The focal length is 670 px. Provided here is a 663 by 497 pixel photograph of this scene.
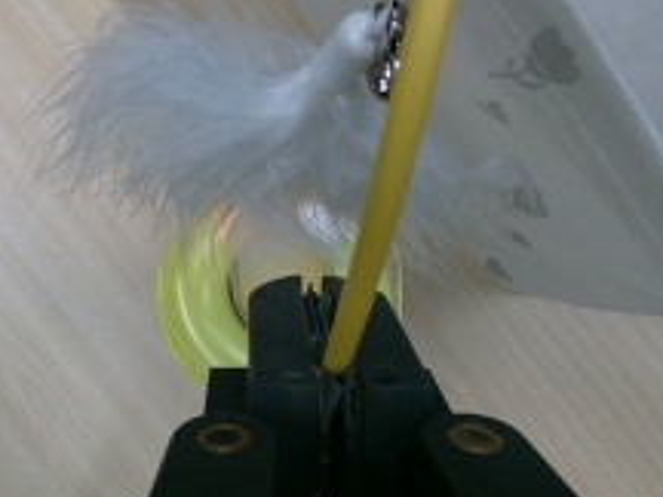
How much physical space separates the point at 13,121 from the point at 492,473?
0.36m

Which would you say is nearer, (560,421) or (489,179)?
(489,179)

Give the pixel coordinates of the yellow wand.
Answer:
(385, 151)

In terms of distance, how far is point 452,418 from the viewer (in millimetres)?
79

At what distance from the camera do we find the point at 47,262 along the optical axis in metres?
0.36

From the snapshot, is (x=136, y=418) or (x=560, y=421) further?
(x=560, y=421)

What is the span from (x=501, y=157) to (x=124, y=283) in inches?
8.44

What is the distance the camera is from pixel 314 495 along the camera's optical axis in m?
0.09

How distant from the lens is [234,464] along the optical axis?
68 mm

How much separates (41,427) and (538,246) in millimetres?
283

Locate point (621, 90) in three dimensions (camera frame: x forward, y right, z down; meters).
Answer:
(0.194, 0.078, -0.043)

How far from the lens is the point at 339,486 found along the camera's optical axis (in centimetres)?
8.6

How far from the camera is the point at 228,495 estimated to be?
63mm

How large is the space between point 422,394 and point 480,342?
1.068ft

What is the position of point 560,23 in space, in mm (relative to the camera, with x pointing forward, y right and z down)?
(198, 63, -62)

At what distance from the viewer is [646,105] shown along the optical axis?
40.5cm

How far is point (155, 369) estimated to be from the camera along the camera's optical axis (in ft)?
1.22

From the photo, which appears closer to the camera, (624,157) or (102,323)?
(624,157)
